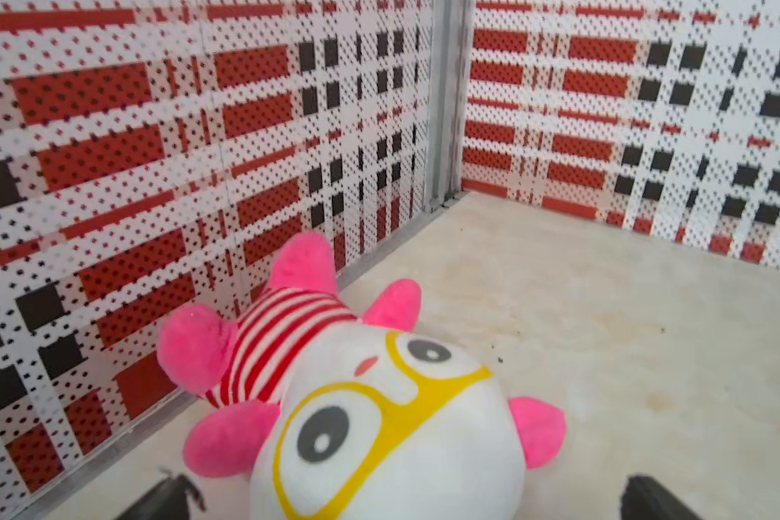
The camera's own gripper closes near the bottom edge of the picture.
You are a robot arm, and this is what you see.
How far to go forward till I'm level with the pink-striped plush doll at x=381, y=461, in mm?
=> 51 mm
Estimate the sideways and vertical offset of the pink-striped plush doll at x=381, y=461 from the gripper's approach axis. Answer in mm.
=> 8 mm left, then 48 mm down
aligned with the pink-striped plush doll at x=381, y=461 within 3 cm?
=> nope
